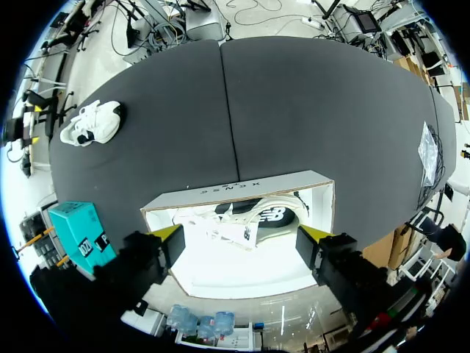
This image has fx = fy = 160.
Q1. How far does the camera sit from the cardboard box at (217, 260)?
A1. 37.7 centimetres

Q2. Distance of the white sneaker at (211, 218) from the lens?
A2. 27.1 centimetres

